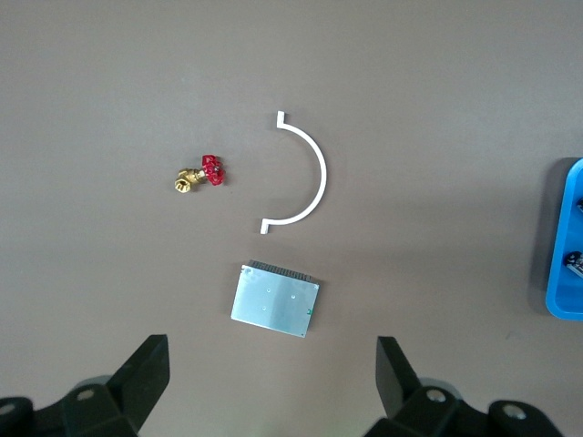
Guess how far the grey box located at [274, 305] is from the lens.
58.8 centimetres
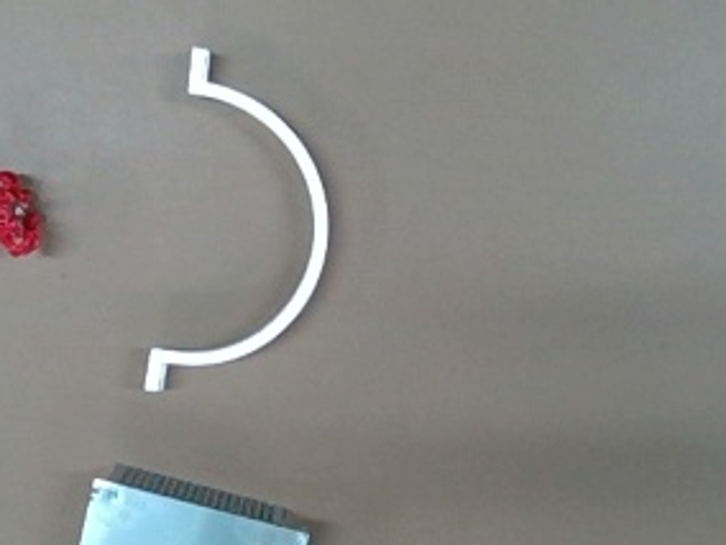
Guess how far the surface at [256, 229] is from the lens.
58.8 centimetres
